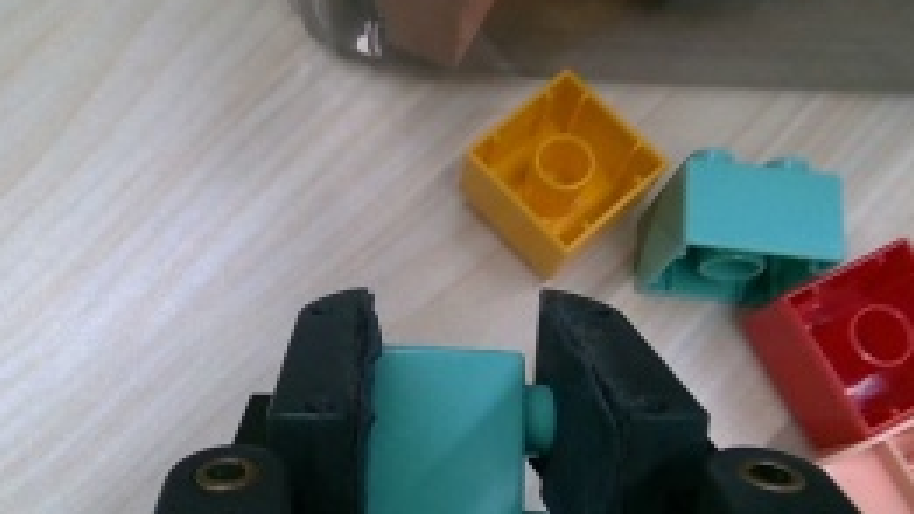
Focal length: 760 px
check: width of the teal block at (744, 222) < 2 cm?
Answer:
No
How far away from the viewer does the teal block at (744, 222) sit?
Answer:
15.0 cm
